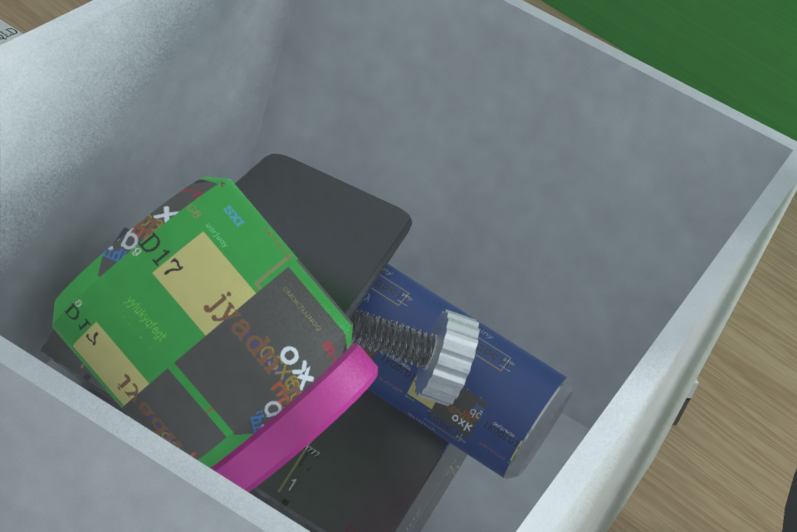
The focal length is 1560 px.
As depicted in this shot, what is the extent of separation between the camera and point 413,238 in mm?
902

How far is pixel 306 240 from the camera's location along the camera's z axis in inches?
26.38

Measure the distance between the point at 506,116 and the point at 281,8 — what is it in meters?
0.138

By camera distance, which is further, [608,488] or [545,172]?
[545,172]

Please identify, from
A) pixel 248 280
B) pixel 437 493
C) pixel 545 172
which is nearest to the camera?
pixel 248 280

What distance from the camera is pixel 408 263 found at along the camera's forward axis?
35.90 inches

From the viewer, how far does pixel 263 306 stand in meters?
0.534

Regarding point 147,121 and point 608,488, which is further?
point 147,121

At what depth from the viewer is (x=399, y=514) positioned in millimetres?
712

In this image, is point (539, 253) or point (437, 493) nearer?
point (437, 493)

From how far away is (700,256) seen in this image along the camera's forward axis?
817 mm

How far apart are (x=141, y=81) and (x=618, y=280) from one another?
0.914 feet

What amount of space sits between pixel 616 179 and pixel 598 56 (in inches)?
2.65

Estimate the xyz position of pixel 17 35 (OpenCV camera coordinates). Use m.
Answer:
(-0.252, -0.153, 1.035)

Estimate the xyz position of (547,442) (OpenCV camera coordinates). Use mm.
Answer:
(84, 100, 882)

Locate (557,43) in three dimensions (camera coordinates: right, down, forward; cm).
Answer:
(8.2, -11.4, 80.2)

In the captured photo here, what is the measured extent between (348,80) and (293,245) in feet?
0.774

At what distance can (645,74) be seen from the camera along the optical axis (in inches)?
30.96

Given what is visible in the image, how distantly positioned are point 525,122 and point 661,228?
0.091 meters

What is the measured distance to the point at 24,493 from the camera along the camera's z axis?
530 mm

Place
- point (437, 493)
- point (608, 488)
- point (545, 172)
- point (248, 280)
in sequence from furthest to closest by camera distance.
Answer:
point (545, 172), point (437, 493), point (608, 488), point (248, 280)

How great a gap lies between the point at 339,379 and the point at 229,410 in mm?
41

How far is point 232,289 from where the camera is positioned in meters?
0.531
